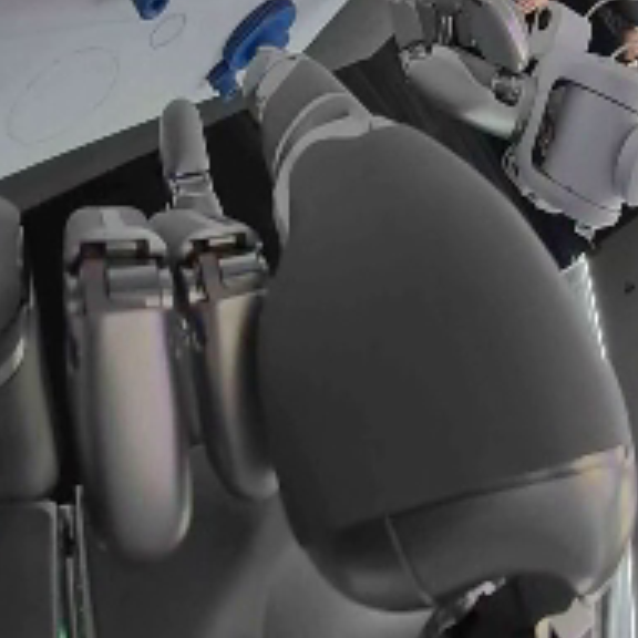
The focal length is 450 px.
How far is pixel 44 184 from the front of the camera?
0.26 meters

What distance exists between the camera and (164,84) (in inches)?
9.95

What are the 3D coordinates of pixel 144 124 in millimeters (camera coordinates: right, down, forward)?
(-129, -109, 294)

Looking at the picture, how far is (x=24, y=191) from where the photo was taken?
0.786 feet

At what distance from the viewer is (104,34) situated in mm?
162

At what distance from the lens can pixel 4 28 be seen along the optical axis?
3.99 inches

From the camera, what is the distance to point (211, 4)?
0.20m

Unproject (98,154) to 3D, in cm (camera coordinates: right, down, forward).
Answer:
(-15.7, -8.6, 27.9)

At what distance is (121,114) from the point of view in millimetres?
243

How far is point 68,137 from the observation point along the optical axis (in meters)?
0.22

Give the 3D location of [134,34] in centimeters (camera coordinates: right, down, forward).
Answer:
(-8.9, -10.5, 18.0)

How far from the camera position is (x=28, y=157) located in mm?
200
